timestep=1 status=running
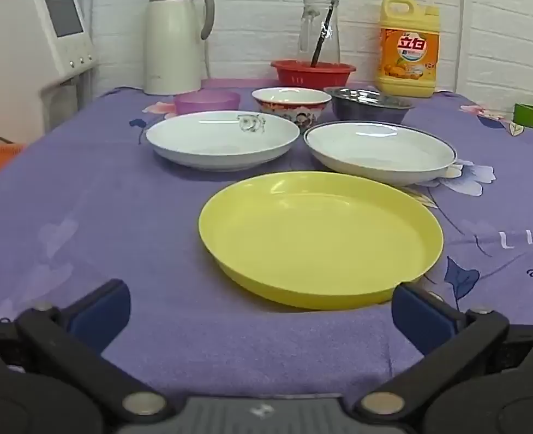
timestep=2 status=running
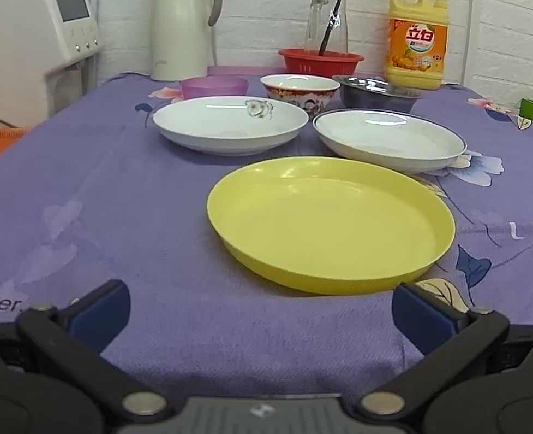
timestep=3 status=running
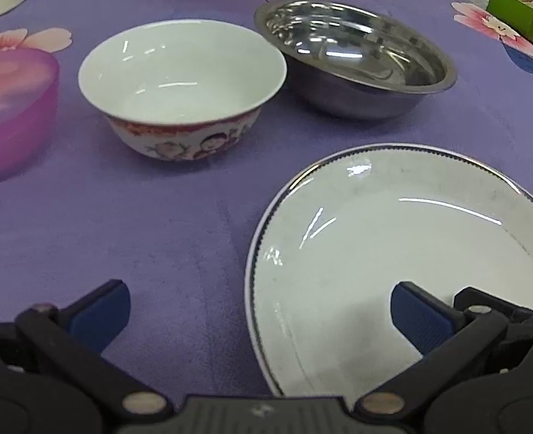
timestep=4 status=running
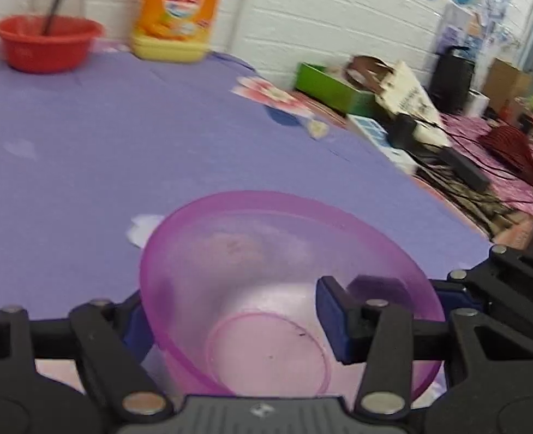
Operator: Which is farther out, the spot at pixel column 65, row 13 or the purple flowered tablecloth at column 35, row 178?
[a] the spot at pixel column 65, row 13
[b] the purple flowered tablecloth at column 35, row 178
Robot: [a] the spot at pixel column 65, row 13
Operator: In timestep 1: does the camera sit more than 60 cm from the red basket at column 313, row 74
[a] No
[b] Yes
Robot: [b] Yes
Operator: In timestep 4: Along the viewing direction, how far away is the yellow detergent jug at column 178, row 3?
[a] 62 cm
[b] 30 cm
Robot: [a] 62 cm
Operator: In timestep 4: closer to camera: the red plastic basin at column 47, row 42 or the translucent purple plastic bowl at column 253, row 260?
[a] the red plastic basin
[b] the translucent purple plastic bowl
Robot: [b] the translucent purple plastic bowl
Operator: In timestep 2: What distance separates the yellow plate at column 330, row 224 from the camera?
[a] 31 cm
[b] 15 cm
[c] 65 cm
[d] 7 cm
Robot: [a] 31 cm
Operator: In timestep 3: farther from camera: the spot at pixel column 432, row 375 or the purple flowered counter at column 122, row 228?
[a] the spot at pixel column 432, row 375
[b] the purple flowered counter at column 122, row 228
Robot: [b] the purple flowered counter at column 122, row 228
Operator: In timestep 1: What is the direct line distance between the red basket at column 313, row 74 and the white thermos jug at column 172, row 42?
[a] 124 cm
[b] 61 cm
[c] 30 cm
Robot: [c] 30 cm
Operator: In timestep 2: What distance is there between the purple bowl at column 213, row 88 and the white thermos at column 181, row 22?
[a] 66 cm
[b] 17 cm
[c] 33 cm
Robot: [c] 33 cm
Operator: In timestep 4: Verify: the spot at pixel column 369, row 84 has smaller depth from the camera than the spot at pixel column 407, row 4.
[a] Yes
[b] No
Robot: [a] Yes
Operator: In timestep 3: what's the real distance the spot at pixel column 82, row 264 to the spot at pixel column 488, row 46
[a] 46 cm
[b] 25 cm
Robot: [a] 46 cm
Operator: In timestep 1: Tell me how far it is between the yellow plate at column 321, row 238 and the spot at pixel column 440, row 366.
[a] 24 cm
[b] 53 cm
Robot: [a] 24 cm
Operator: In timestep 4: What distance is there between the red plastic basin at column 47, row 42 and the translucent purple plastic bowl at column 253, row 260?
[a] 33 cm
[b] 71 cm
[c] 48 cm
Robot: [c] 48 cm
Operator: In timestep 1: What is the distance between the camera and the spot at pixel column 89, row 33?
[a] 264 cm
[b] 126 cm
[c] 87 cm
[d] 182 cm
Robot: [c] 87 cm
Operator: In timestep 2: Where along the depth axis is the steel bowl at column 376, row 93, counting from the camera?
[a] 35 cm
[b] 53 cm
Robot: [b] 53 cm
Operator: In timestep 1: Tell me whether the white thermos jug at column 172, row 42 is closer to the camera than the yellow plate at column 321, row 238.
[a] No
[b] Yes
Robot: [a] No
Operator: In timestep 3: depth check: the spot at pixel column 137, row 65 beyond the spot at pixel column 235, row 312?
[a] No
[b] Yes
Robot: [b] Yes
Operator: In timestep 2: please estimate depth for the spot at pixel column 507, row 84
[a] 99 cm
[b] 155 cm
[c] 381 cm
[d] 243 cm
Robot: [a] 99 cm
